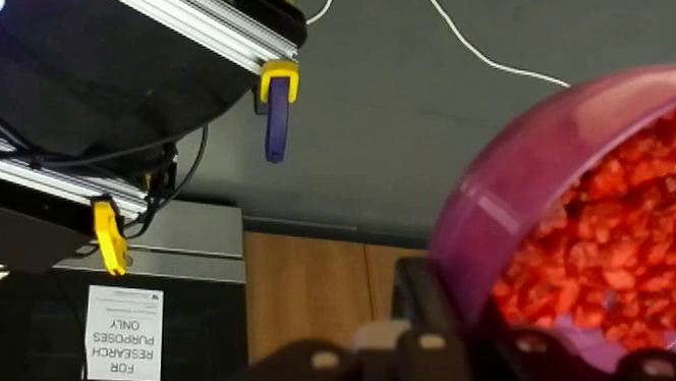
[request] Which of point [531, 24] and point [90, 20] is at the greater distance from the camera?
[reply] point [531, 24]
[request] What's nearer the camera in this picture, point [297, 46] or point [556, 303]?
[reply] point [556, 303]
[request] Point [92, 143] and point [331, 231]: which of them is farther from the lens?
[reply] point [331, 231]
